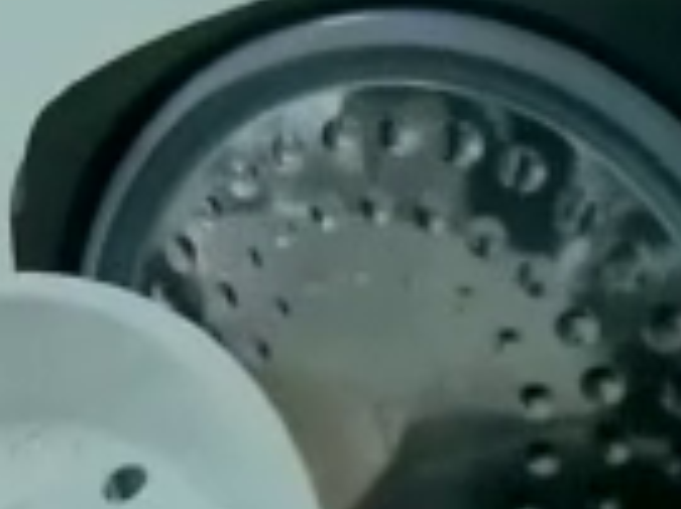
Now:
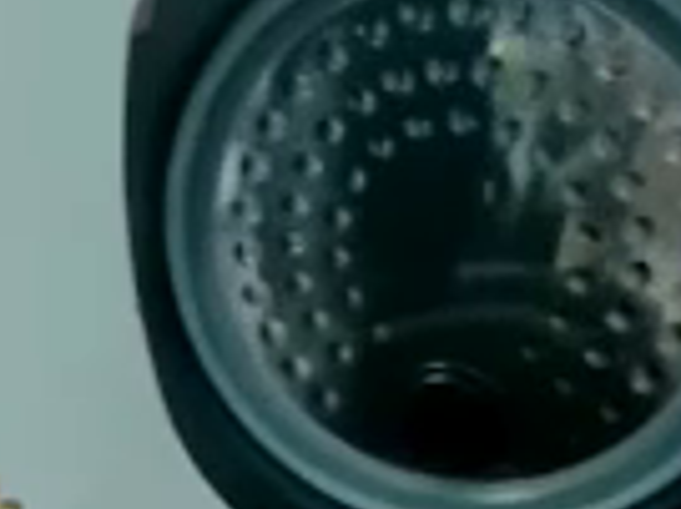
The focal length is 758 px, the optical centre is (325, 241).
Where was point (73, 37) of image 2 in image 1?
hidden
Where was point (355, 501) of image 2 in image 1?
out of view
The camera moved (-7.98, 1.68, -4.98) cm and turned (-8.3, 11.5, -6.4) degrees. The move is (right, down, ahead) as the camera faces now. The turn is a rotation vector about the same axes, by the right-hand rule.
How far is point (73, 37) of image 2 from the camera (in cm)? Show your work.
Same point in image 1: hidden, so can't triangulate
Depth ≈ 53.7 cm
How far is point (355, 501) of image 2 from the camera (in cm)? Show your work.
Same point in image 1: out of view, so can't triangulate
Depth ≈ 30.1 cm
